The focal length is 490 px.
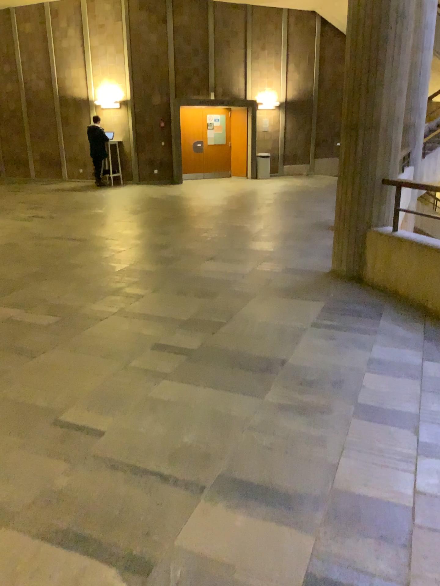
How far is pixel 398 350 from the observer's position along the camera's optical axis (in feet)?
10.3

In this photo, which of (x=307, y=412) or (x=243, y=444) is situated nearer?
(x=243, y=444)

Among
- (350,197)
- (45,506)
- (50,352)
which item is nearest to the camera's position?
(45,506)

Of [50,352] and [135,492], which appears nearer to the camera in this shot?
[135,492]

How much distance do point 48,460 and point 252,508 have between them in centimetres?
91

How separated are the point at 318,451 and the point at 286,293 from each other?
86.9 inches

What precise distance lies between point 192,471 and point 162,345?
1.30m

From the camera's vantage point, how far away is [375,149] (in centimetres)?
422

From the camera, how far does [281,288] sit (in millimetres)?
4363

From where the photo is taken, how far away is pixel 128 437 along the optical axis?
89.3 inches

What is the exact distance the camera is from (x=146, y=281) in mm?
4559

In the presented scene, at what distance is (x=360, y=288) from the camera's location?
4.41 metres

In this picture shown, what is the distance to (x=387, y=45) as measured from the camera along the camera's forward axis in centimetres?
398

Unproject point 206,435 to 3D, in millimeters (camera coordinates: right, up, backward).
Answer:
(-60, -694, -2279)

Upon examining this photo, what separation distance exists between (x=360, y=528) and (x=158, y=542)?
2.32 feet

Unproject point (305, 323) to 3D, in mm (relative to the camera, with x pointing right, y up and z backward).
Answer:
(632, -267, -3596)

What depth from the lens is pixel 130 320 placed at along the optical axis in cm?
365

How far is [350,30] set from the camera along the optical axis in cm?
423

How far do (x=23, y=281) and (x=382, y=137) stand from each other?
11.6 feet

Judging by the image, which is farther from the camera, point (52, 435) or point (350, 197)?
point (350, 197)

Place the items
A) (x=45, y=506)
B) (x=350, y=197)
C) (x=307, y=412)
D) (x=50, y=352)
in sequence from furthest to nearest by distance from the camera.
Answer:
(x=350, y=197) > (x=50, y=352) > (x=307, y=412) > (x=45, y=506)

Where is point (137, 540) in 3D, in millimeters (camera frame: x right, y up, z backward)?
(-281, -875, -1680)

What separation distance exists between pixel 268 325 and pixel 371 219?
5.18 ft
